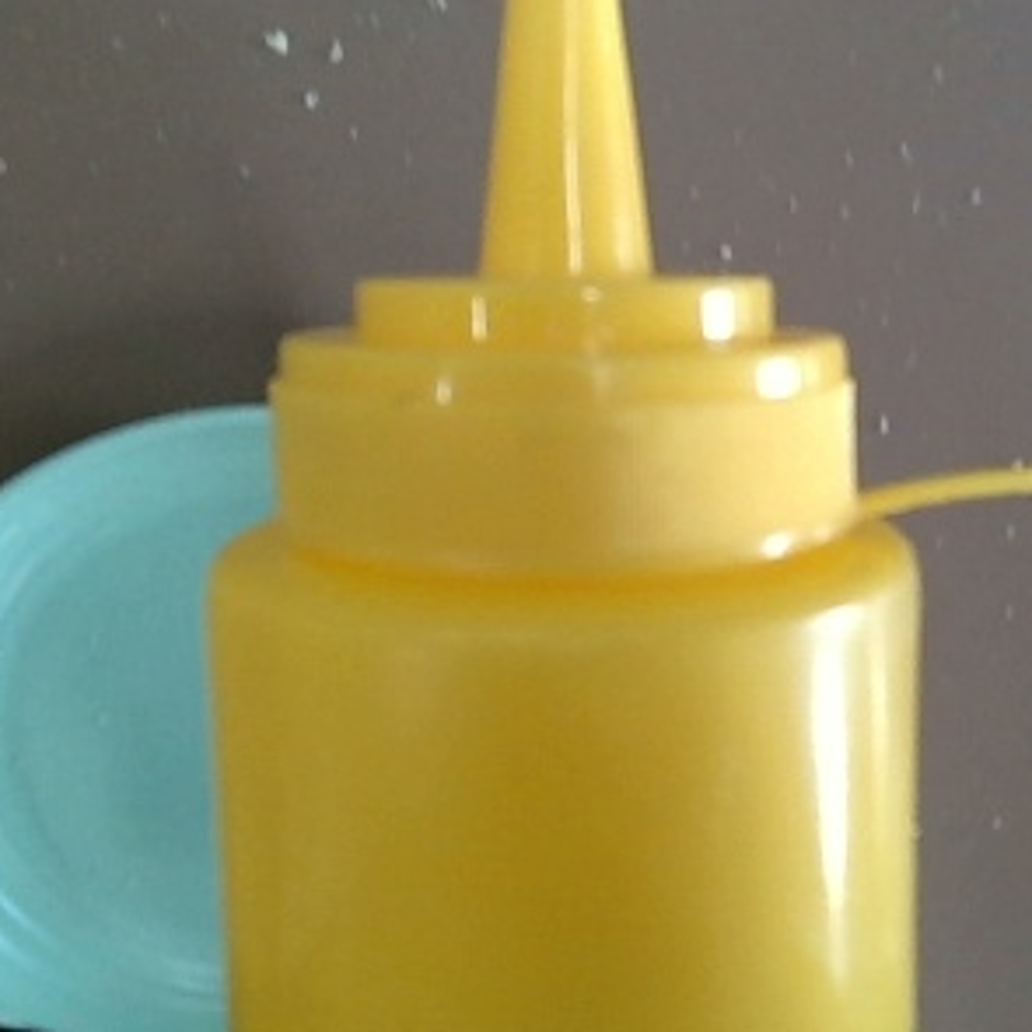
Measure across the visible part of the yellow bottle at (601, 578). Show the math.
True size ≈ 4.5 cm
Edges: (215, 578), (914, 578)
Size in the image = 914 - 215 = 699 px
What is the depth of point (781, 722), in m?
0.082
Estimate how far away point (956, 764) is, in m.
0.434
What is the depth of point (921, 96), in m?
0.356
